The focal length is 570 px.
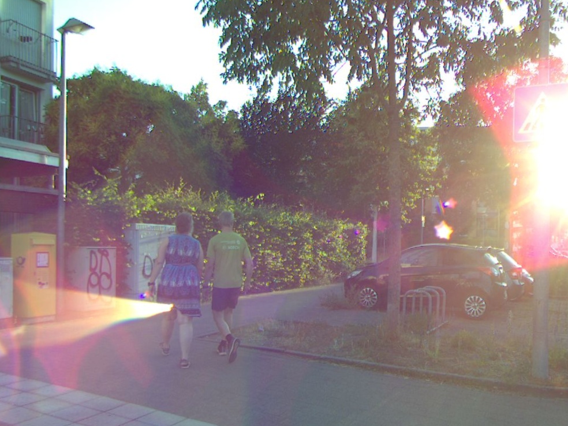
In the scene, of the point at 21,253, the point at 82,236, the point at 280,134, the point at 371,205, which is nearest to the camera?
the point at 21,253

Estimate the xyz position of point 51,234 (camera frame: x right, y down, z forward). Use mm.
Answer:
(-3723, 335, 9226)

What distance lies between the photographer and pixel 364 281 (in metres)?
12.9

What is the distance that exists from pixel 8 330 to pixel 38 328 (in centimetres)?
37

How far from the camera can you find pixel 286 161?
2122cm

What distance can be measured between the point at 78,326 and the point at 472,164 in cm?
1409

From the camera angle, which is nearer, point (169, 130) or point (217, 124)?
point (169, 130)

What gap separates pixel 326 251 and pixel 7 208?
11.4 meters

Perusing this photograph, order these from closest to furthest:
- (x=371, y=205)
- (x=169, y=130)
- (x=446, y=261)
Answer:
(x=446, y=261), (x=169, y=130), (x=371, y=205)

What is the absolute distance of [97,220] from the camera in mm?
9740

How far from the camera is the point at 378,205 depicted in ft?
108

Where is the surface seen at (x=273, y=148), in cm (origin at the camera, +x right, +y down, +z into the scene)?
(-33, -214, 1997)

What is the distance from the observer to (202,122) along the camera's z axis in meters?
18.6

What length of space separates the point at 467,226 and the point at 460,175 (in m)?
48.3

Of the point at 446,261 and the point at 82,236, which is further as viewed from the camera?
the point at 446,261

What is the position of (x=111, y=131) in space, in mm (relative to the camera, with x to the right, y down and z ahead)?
(-4641, -2090, 15616)

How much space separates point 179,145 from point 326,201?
709 cm

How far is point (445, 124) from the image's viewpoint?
19885 mm

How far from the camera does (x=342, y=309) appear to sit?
11269 millimetres

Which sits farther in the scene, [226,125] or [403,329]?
[226,125]

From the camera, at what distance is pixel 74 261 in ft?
30.7

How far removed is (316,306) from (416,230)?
162 ft

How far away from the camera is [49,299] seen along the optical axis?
28.5 ft
